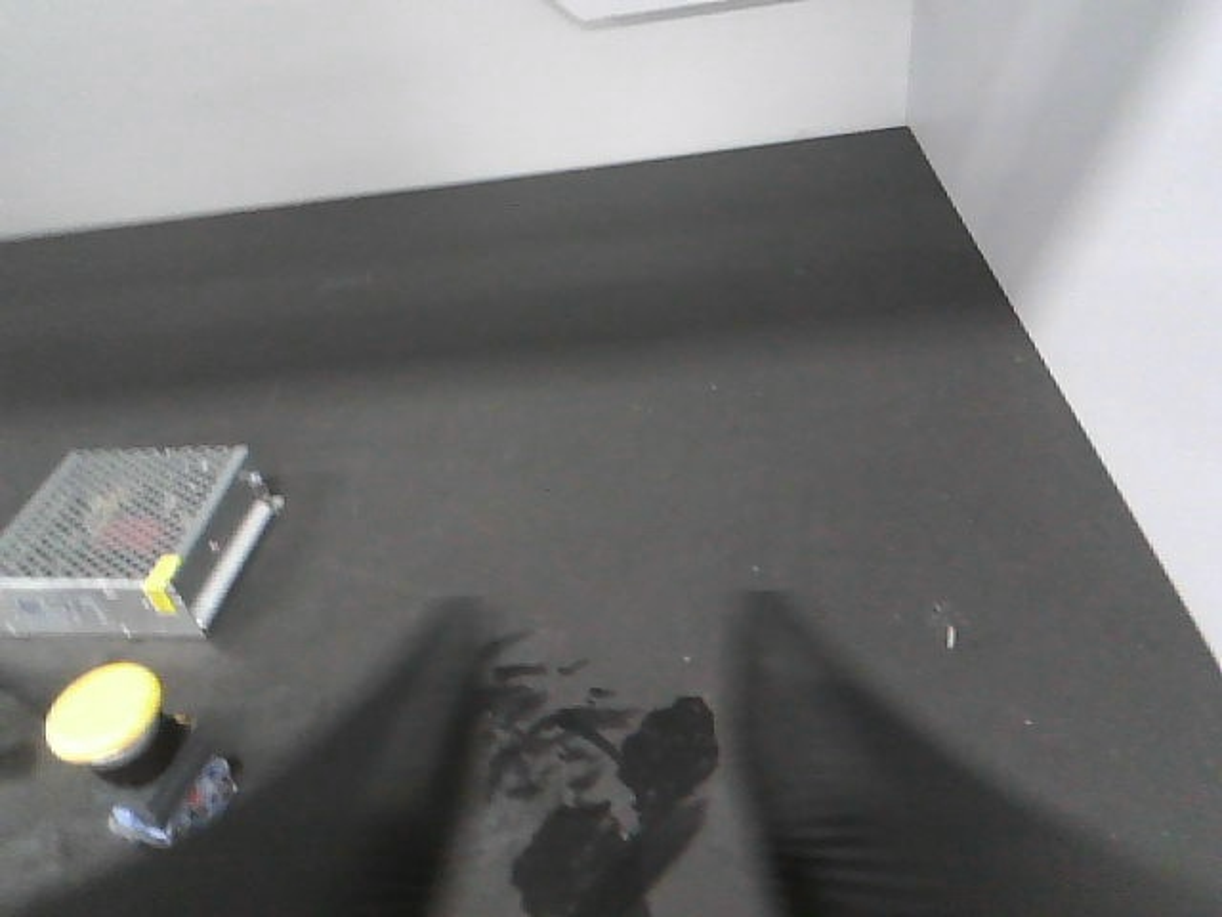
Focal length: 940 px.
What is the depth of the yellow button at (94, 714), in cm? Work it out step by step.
True size: about 3.9 cm
Opposite edges: (48, 714), (157, 714)
Size in pixels = 157 - 48 = 109 px
Depth = focal length * true size / size in pixels = 940 * 3.9 / 109 = 33.6 cm
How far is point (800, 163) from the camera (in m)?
0.786
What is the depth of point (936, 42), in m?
0.702
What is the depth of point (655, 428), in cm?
54.2
